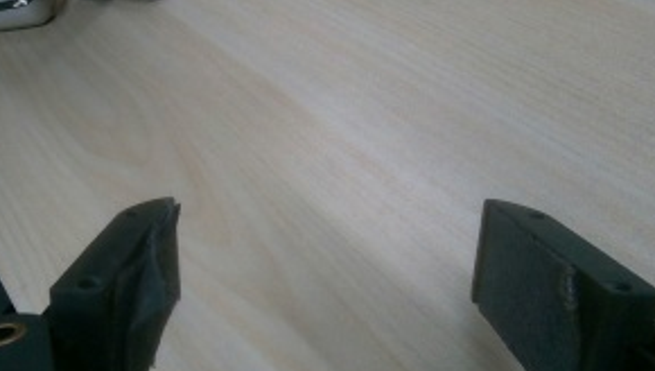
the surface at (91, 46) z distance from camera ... 19.8cm
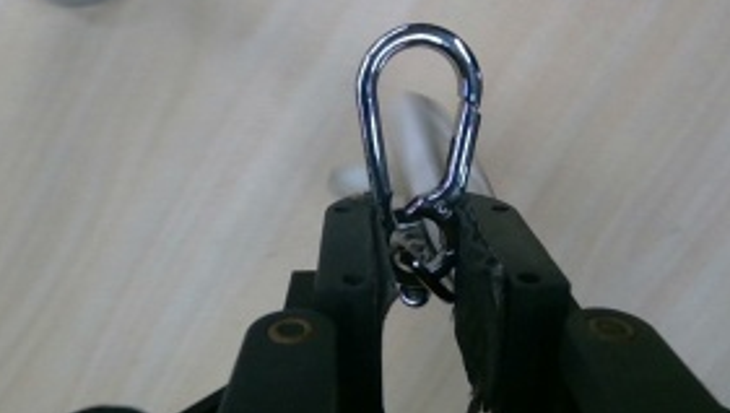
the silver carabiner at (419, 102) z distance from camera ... 21.7cm
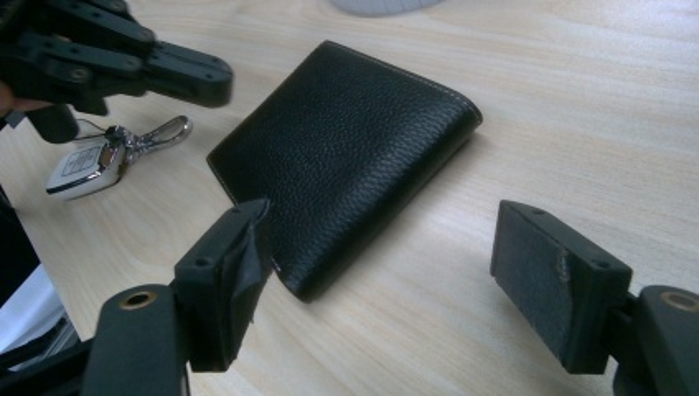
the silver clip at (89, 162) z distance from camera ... 25.1cm
